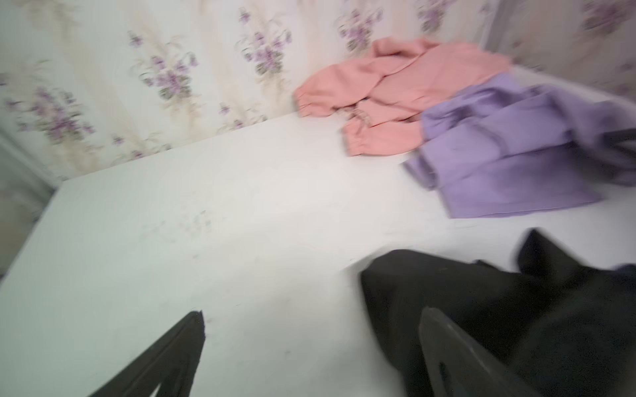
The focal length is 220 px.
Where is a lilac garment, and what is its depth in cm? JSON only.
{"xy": [495, 156], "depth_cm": 31.4}
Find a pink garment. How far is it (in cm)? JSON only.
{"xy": [411, 75], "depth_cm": 47.3}
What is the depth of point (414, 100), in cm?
44.2
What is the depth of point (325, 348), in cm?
22.4
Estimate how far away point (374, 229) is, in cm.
30.9
